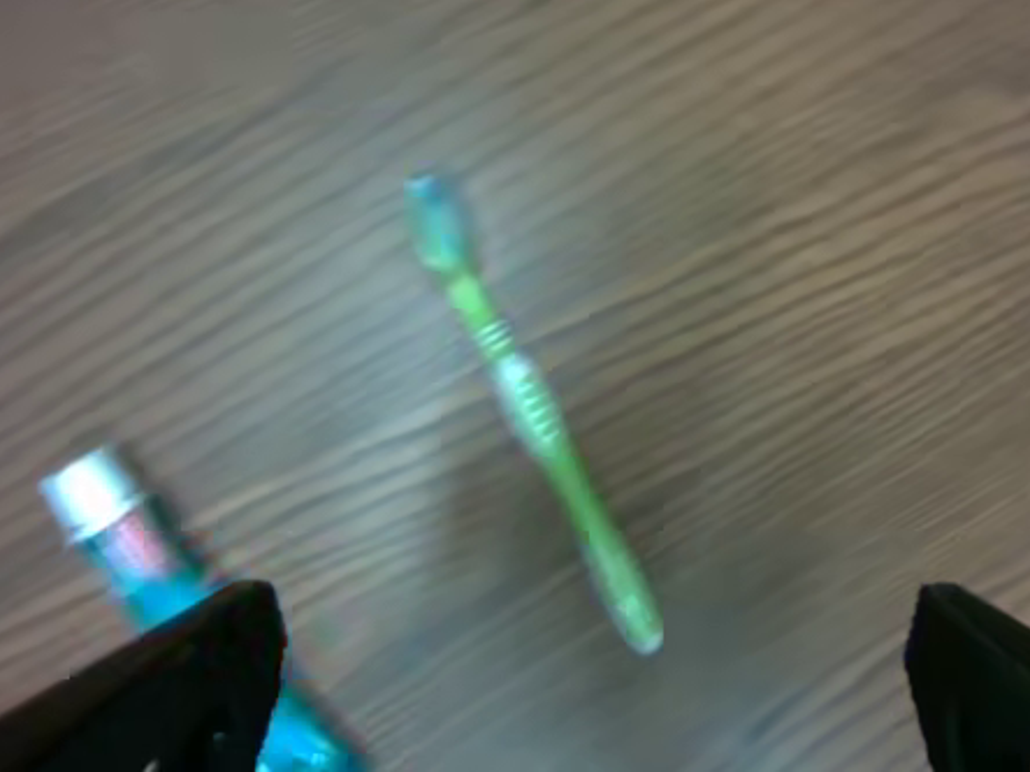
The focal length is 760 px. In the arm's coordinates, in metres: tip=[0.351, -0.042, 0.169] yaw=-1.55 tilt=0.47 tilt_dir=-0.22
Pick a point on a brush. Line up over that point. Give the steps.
Brush: at (534, 416)
Going straight down, the gripper lands at: (524, 459)
Offset right in the picture ≈ 0.002 m
Offset up in the picture ≈ 0.017 m
Picture right, in the arm's axes = (cos(yaw), sin(yaw)) = (cos(-1.55), sin(-1.55)) = (0.021, -1.000)
Picture up, in the arm's axes = (-sin(yaw), cos(yaw)) = (1.000, 0.021)
Move = offset right × picture right + offset up × picture up = 0.002 × (0.021, -1.000) + 0.017 × (1.000, 0.021) = (0.017, -0.002) m
Goal = tip + move = (0.351, -0.042) + (0.017, -0.002) = (0.368, -0.044) m
Length of the move = √(0.017² + (-0.002)²) = 0.017 m
Lined up to begin with (within 0.02 m)? 0.017 < 0.02, so yes
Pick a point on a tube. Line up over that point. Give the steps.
Tube: at (140, 552)
Going straight down, the gripper lands at: (524, 459)
Offset right in the picture ≈ -0.124 m
Offset up in the picture ≈ -0.027 m
Picture right, in the arm's axes = (cos(yaw), sin(yaw)) = (cos(-1.55), sin(-1.55)) = (0.021, -1.000)
Picture up, in the arm's axes = (-sin(yaw), cos(yaw)) = (1.000, 0.021)
Move = offset right × picture right + offset up × picture up = -0.124 × (0.021, -1.000) + (-0.027) × (1.000, 0.021) = (-0.030, 0.123) m
Goal = tip + move = (0.351, -0.042) + (-0.030, 0.123) = (0.321, 0.081) m
Length of the move = √((-0.030)² + 0.123²) = 0.127 m
Lined up to begin with (within 0.02 m)? 0.127 ≥ 0.02, so no
